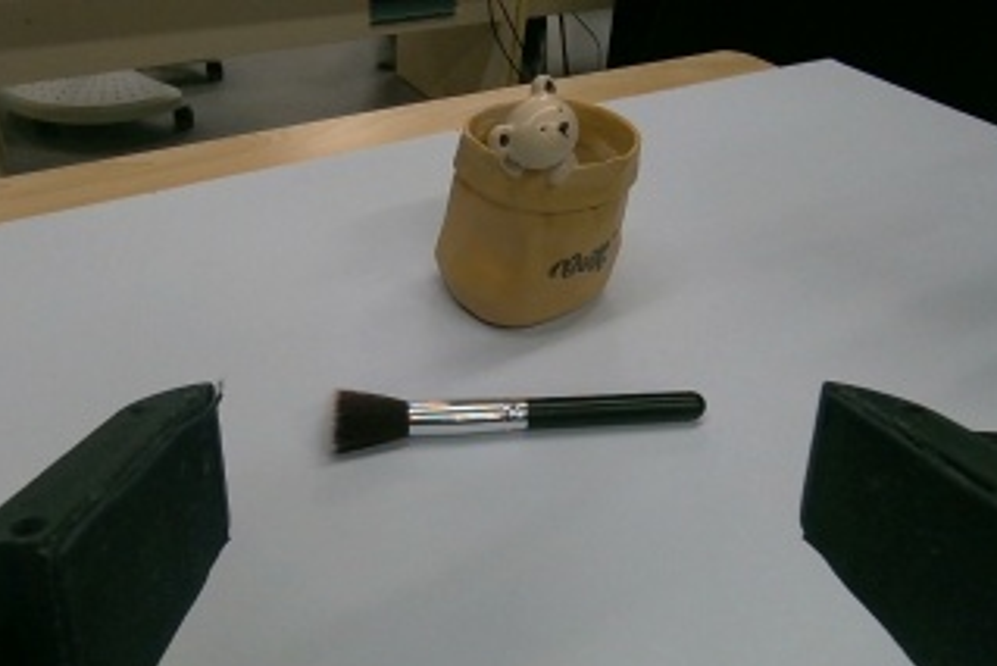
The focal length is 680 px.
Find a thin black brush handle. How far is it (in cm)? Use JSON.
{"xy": [557, 414], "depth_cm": 26.0}
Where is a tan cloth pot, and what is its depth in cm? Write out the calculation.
Location: (529, 236)
Endpoints: (450, 195), (619, 230)
Apparent size = √((619 - 450)² + (230 - 195)²) = 173 px
Actual size ≈ 7.4 cm
Distance from the camera = focal length × actual size / apparent size = 680 × 7.4 / 173 = 29.1 cm
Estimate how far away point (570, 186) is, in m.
0.264
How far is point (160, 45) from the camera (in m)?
1.282
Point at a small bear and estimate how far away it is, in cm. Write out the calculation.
Location: (532, 139)
Endpoints: (511, 174), (569, 108)
Apparent size = √((569 - 511)² + (174 - 108)²) = 88 px
Actual size ≈ 3.1 cm
Distance from the camera = focal length × actual size / apparent size = 680 × 3.1 / 88 = 24.0 cm
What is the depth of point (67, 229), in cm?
35.0
